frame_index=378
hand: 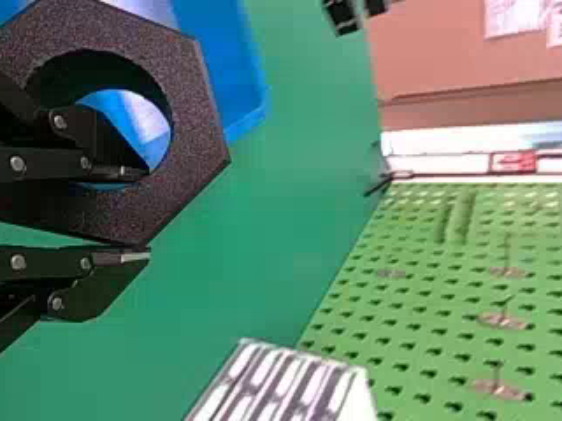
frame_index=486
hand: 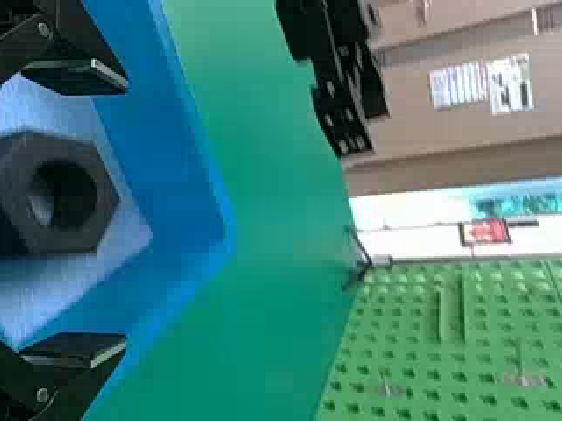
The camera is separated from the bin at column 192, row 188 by 36.3 cm.
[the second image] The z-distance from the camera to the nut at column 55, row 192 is 31.8 cm.
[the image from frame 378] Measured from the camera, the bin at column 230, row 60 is 49.4 cm away.
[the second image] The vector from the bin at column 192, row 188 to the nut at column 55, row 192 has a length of 11.0 cm.
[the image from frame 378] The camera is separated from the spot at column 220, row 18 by 47.0 cm.
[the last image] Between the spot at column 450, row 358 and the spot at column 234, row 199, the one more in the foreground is the spot at column 234, row 199.
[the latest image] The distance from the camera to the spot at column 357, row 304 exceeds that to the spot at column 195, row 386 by 56.7 cm.
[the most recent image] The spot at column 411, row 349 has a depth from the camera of 82.8 cm.
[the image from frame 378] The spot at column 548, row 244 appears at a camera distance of 83.6 cm.
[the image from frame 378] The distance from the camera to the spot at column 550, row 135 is 269.1 cm.
